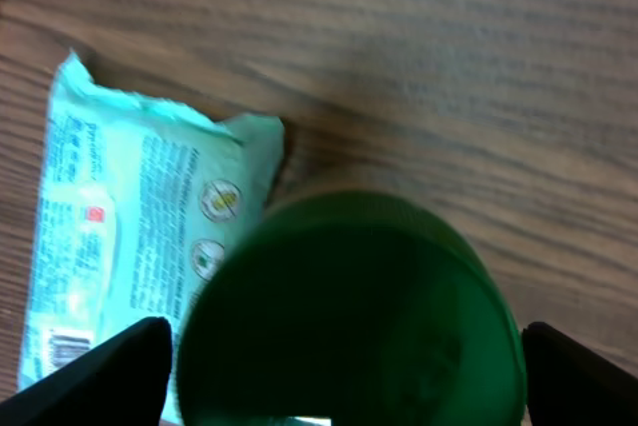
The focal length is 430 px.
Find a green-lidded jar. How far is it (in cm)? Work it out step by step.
Pixel: (350, 330)
Opposite edges: (194, 308), (507, 308)
Apparent span = 507 - 194 = 313 px
True span ≈ 5.7 cm
Distance from the camera = focal length · true span / apparent span = 430 · 5.7 / 313 = 7.8 cm
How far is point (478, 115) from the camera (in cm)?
15.3
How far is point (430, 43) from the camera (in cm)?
15.0
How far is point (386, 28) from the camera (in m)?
0.15
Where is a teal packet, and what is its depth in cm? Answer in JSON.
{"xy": [158, 174], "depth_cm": 13.5}
